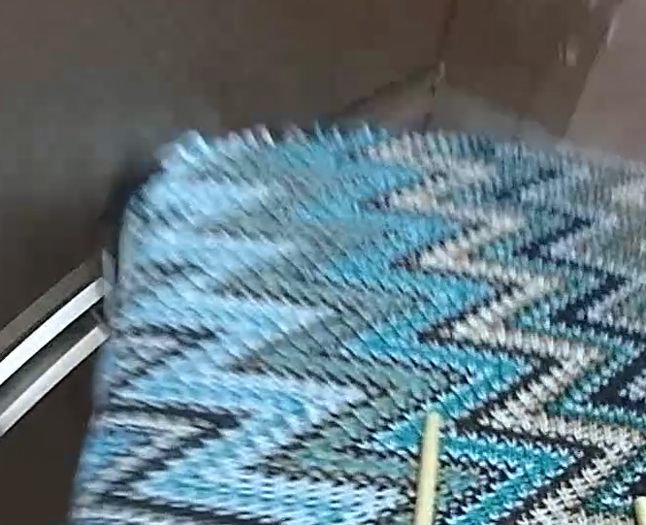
Measured from the camera, the spot at pixel <421, 137> is 31.3 centimetres away.
The distance from the camera to the spot at pixel <310, 511> is 17.1 centimetres.
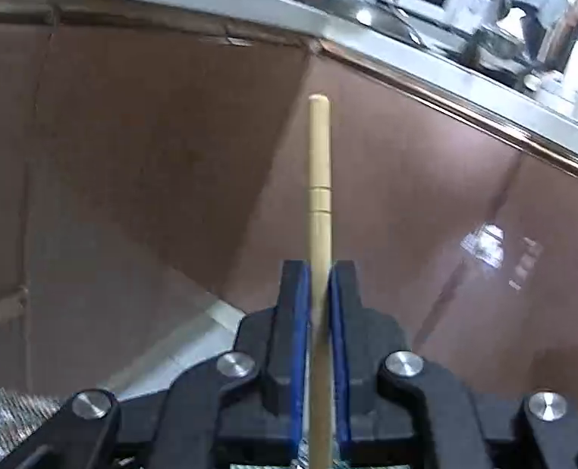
Measured from the camera, the spot at pixel <449, 283> is 88.9 centimetres away.
The distance from the camera to the spot at pixel <96, 287> is 63.8 centimetres.
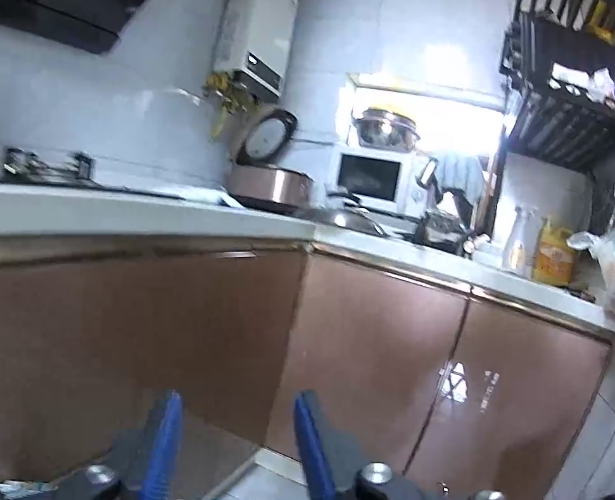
Measured from the camera, the spot at pixel <545, 111> is 92.6 centimetres away.
The distance from the camera to the spot at pixel <5, 272> is 29.6 centimetres.
